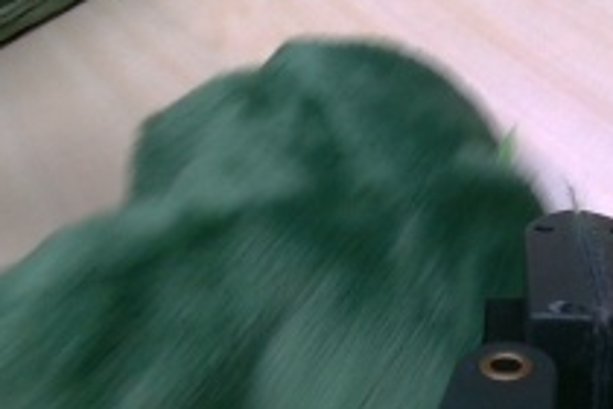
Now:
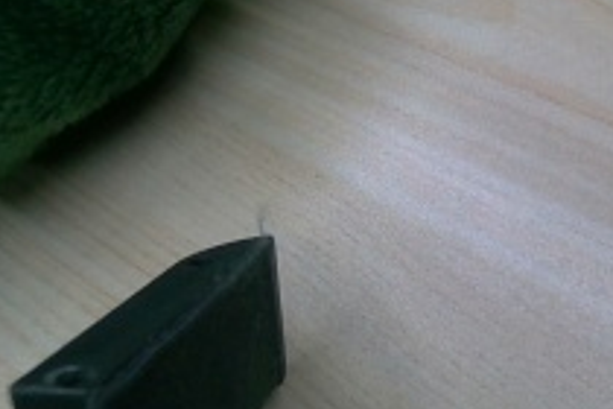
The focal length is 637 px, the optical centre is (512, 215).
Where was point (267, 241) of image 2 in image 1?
on the gripper
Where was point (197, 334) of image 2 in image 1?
on the gripper
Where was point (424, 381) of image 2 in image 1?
out of view
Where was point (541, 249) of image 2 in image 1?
out of view
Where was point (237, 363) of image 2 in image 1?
on the gripper
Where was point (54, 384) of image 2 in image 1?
on the gripper
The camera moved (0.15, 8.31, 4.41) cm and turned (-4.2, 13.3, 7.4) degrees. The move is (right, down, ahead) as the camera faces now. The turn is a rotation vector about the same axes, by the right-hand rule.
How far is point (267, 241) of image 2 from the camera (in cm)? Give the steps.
Same point in image 1: it moves with the camera, so can't triangulate
Depth ≈ 8.0 cm
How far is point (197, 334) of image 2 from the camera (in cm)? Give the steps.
Same point in image 1: it moves with the camera, so can't triangulate
Depth ≈ 6.4 cm
